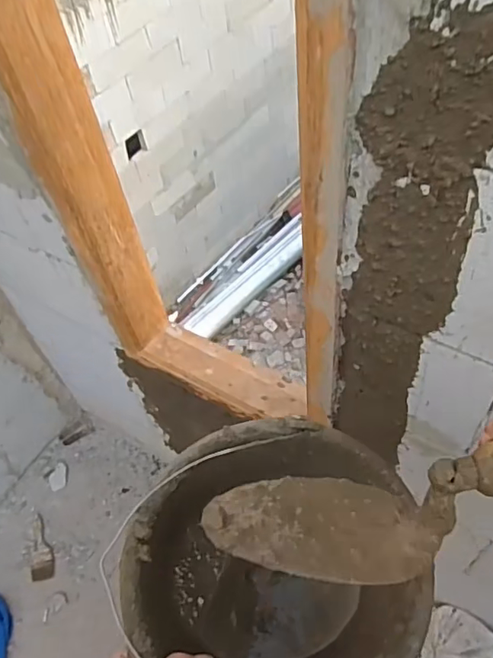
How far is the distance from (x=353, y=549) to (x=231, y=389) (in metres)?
0.742

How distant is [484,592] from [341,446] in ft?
2.994

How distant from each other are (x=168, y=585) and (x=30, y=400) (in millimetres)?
1255

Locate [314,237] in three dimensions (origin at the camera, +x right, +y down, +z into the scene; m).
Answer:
(0.071, -0.087, 0.564)

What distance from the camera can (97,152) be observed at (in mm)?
843

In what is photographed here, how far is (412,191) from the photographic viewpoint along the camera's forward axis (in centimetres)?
47.3

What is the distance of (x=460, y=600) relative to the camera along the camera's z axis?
1112 mm

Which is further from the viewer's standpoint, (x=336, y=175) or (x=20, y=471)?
(x=20, y=471)

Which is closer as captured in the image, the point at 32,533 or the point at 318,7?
the point at 318,7

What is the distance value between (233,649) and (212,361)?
2.051 feet

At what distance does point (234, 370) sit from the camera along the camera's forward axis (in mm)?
1017

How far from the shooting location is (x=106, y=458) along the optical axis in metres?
1.748

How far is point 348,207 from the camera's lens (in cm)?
52.6

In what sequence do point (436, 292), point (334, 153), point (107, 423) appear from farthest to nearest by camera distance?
point (107, 423), point (436, 292), point (334, 153)

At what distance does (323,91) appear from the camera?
45.2 centimetres

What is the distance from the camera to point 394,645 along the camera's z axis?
414mm

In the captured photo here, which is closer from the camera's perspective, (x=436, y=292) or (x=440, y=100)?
(x=440, y=100)

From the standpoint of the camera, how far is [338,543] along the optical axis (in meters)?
0.276

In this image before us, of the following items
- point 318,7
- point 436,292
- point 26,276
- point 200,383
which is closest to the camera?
point 318,7

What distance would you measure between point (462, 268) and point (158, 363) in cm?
70.6

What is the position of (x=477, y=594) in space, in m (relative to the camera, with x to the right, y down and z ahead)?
(0.529, 0.605, 1.093)

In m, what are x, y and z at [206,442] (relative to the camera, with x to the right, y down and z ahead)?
(-0.032, 0.093, 0.417)

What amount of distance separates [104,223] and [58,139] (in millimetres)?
144
